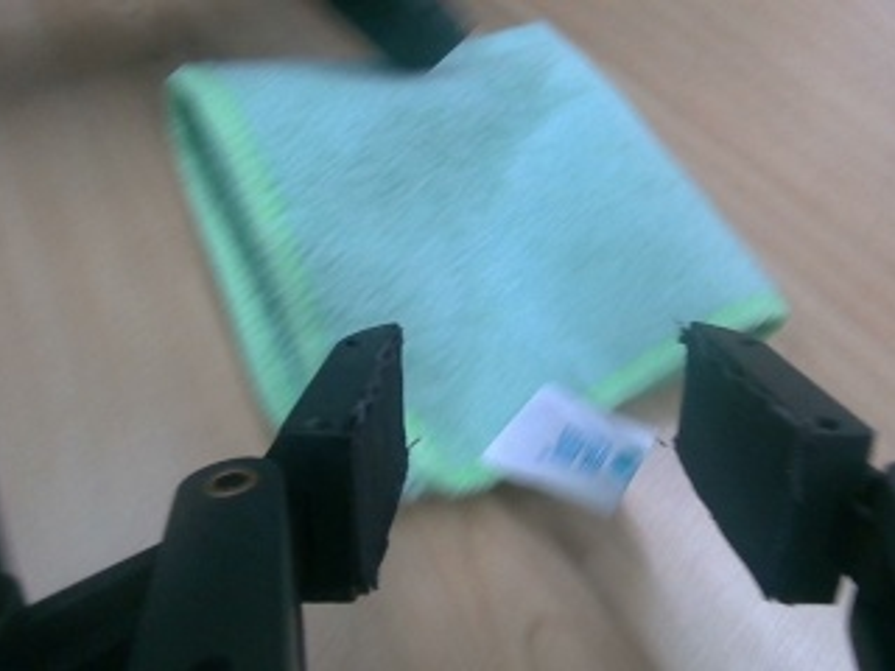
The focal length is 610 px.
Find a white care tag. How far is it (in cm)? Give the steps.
Pixel: (569, 448)
Endpoints: (549, 490), (588, 404)
Apparent size = √((588 − 549)² + (490 − 404)²) = 94 px
Actual size ≈ 2.0 cm
Distance = focal length × actual size / apparent size = 610 × 2.0 / 94 = 13.0 cm
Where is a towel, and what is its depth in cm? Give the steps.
Pixel: (460, 202)
Endpoints: (236, 332), (633, 113)
Apparent size = √((633 − 236)² + (332 − 113)²) = 453 px
Actual size ≈ 12.8 cm
Distance = focal length × actual size / apparent size = 610 × 12.8 / 453 = 17.2 cm
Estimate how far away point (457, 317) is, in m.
0.154
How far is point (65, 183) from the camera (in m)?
0.214
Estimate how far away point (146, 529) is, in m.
0.151
